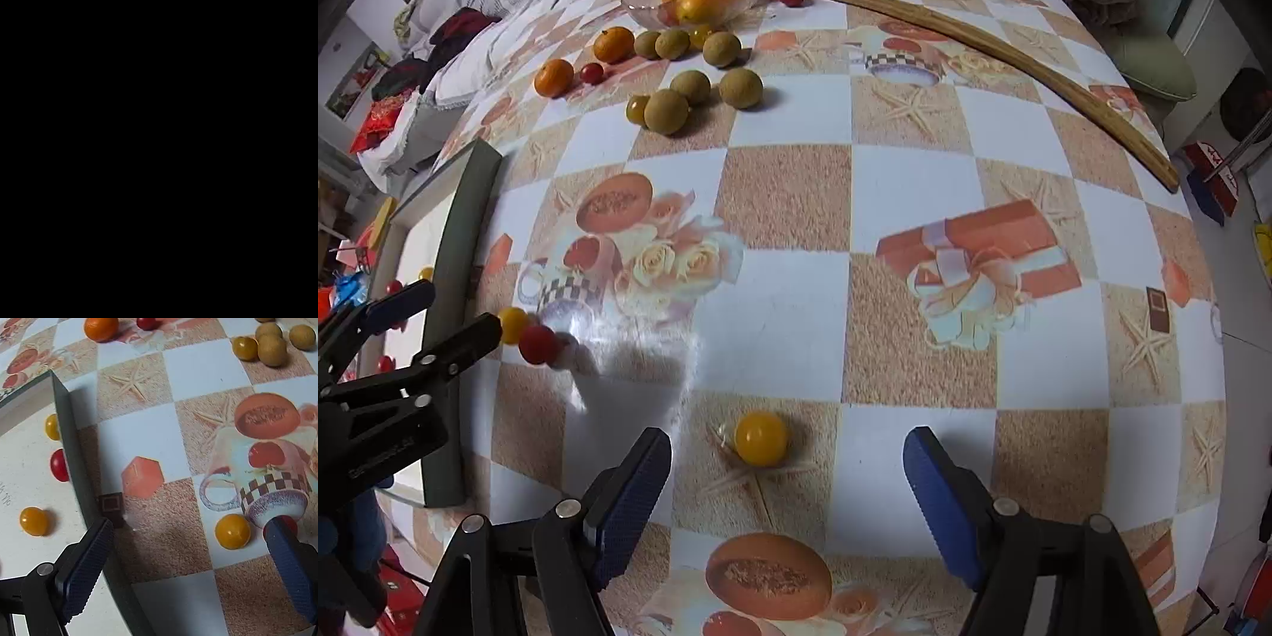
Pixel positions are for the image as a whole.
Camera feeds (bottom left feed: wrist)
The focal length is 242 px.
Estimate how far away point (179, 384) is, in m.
0.196
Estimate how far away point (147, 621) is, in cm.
12.7
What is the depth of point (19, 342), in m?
0.262
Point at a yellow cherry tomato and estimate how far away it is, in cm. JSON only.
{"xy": [232, 531], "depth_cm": 13.2}
